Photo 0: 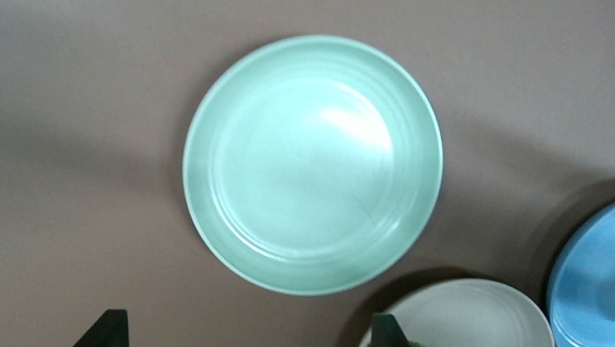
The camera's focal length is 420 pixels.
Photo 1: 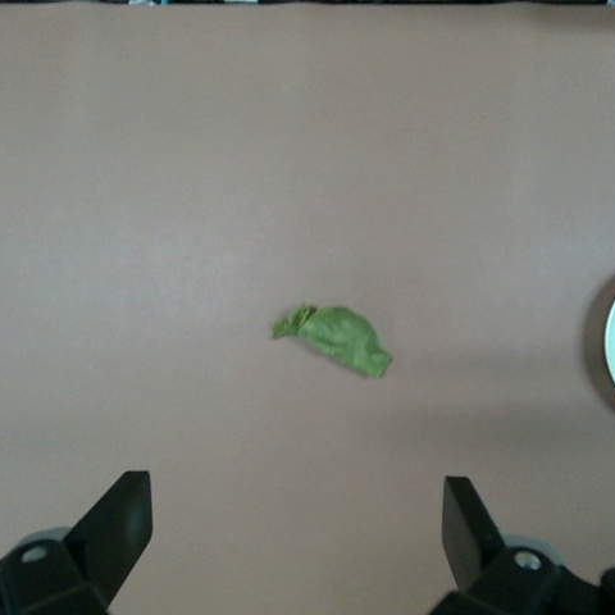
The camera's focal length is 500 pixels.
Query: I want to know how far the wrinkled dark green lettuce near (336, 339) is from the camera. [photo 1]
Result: 554 millimeters
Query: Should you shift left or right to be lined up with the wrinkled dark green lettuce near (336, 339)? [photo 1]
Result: Right
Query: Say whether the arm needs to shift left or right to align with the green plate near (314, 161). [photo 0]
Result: Right
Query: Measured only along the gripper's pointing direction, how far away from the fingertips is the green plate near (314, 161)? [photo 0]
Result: 170 millimeters
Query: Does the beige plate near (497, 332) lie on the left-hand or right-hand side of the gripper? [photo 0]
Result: Right
